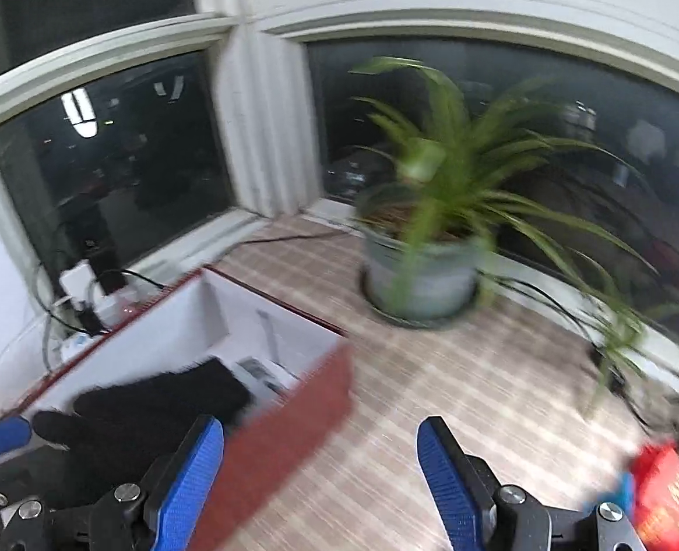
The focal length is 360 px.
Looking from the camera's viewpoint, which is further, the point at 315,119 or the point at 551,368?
the point at 315,119

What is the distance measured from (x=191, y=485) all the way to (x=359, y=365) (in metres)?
0.290

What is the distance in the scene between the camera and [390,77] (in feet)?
1.426

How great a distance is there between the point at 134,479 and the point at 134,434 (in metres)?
0.041

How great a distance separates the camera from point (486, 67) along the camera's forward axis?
34.3 centimetres

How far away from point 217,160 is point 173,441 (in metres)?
0.488

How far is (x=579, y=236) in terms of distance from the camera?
0.360 metres

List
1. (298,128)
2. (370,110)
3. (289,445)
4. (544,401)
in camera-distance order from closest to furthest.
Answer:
(289,445) → (544,401) → (370,110) → (298,128)

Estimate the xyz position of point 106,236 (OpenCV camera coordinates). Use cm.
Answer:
(-34.7, -7.1, 45.9)

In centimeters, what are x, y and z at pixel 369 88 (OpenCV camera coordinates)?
(4.6, -27.0, 46.5)

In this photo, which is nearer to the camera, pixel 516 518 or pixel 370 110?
pixel 516 518

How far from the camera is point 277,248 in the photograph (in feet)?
1.841

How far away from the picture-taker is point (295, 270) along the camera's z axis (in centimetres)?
50.8

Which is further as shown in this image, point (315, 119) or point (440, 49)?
point (315, 119)

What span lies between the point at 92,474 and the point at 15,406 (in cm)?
29.8

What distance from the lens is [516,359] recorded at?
348mm

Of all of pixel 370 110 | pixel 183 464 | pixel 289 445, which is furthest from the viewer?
pixel 370 110

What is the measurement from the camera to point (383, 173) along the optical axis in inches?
21.11

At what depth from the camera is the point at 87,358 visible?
0.263 m

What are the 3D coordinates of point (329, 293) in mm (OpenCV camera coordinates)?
(-13, 23, 458)

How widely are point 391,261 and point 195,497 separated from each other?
0.298 m

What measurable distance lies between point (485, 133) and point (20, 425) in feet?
1.398

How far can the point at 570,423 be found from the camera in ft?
0.901
